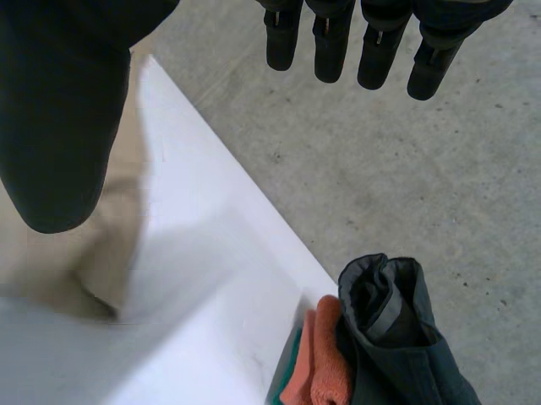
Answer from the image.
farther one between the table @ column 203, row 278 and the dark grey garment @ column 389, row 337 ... table
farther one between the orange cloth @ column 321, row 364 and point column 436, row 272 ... point column 436, row 272
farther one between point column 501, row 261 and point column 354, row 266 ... point column 501, row 261
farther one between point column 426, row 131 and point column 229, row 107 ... point column 229, row 107
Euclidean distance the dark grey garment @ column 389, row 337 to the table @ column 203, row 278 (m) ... 0.198
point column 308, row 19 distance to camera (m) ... 0.642
